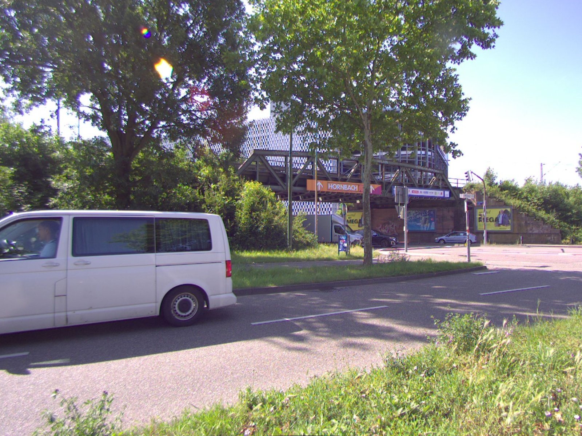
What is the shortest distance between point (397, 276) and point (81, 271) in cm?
915

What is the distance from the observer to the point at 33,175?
861 inches

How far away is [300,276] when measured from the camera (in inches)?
419

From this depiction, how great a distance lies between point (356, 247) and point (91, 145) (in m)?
16.0

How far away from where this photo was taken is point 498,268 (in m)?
14.1

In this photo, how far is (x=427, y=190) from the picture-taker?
41.0 meters

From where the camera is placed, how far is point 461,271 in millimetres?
13388

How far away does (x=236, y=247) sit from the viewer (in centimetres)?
645

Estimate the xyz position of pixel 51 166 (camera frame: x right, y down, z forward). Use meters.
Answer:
(-13.80, -2.84, 21.27)

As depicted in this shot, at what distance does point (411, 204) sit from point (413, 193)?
24.0 feet

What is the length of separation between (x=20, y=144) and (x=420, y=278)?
22.5m

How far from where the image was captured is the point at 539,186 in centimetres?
4111

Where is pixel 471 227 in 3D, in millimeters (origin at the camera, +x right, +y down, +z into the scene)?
(21609, 1071, 41842)

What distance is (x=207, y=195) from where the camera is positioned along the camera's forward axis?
76.0 feet

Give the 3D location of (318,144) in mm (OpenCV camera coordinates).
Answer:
(1211, -3132, 15770)

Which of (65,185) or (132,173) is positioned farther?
(132,173)

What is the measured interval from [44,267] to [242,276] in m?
2.89

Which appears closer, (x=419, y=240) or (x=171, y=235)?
(x=171, y=235)

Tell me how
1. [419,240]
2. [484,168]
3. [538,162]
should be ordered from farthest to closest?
[538,162], [484,168], [419,240]

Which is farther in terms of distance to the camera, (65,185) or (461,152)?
(65,185)

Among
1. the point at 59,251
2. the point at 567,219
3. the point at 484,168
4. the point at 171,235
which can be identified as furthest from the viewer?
the point at 484,168

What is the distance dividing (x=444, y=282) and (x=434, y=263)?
3.34 metres

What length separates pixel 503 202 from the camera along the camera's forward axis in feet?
133
